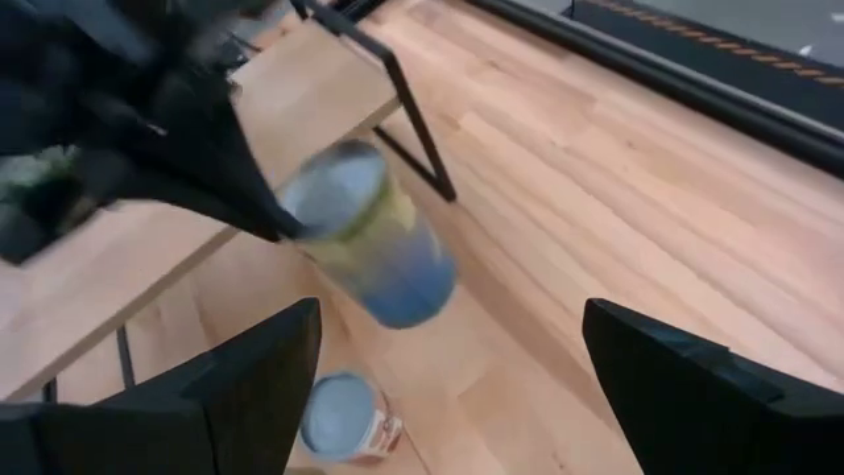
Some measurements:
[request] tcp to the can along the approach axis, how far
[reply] 10.5 cm.
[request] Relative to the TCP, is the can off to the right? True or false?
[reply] False.
